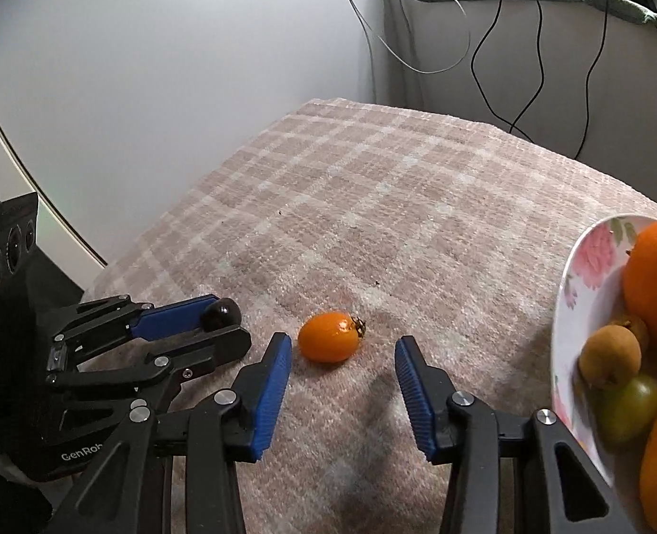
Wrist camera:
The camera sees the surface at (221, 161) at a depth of 33.5 cm.
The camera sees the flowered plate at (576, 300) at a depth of 9.1 cm.
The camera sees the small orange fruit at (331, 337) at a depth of 12.7 cm.
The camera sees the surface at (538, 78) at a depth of 30.2 cm.
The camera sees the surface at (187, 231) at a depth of 23.7 cm.
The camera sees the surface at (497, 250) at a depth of 15.0 cm.
